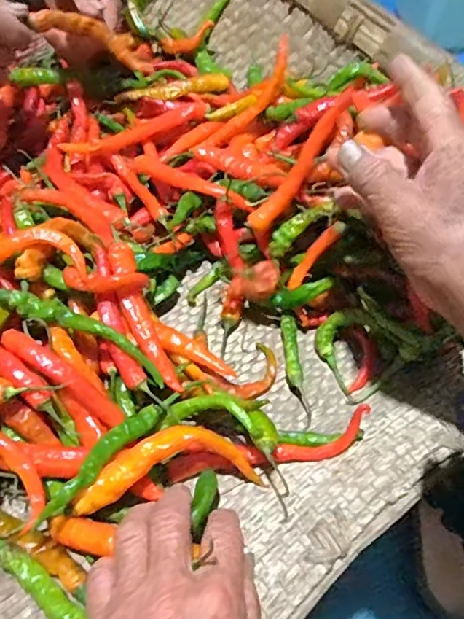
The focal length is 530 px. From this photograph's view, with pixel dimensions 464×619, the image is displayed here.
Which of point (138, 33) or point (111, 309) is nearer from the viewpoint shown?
point (111, 309)

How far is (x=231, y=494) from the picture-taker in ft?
1.121

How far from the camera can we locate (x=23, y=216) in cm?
40.1

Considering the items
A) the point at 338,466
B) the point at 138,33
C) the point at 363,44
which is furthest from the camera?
the point at 138,33

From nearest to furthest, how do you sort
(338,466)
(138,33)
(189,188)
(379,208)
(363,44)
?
(379,208) < (338,466) < (189,188) < (363,44) < (138,33)

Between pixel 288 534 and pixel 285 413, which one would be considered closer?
pixel 288 534

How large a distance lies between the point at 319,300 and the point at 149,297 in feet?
0.431

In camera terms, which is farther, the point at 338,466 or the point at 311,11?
the point at 311,11

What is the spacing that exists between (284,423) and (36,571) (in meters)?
0.184

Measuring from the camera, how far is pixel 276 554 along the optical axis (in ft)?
0.984

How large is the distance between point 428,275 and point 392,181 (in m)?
0.055

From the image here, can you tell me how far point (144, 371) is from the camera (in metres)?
0.341

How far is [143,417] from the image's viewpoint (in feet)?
1.068

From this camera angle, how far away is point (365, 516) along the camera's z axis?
0.311 m

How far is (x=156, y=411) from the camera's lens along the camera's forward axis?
33.0 centimetres

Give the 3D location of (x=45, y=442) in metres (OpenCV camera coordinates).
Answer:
(-0.113, 0.080, 0.316)

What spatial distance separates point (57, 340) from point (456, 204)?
24.7 cm

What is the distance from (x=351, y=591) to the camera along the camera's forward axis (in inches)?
25.19

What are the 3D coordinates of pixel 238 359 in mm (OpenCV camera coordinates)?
(5, 38, 405)

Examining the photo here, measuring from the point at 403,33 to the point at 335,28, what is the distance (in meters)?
0.069

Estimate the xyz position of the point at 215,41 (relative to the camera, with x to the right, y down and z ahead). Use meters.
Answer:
(-0.019, -0.305, 0.617)

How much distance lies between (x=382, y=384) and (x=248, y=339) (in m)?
0.106

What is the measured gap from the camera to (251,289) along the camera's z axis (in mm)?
396
